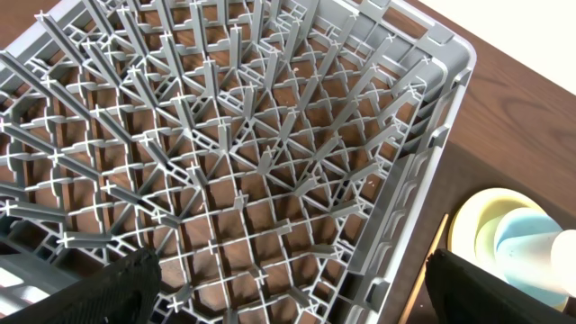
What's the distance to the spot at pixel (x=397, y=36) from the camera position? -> 415 millimetres or so.
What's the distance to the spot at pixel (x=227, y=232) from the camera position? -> 350 millimetres or so.
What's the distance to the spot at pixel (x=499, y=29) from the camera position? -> 491 millimetres or so.
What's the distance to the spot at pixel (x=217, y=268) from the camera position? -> 338 millimetres or so.
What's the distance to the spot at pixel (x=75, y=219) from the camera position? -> 326 millimetres or so.
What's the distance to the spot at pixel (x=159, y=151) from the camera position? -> 306 millimetres or so.
